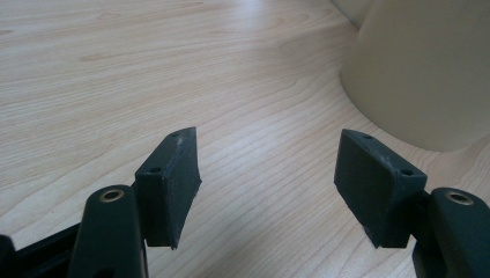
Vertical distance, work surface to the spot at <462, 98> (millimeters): 47
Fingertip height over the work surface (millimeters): 44
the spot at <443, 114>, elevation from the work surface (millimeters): 33
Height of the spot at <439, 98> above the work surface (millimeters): 42
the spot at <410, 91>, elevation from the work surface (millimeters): 37
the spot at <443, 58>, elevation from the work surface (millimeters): 65
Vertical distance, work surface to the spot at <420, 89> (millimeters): 42
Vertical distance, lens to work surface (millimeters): 135
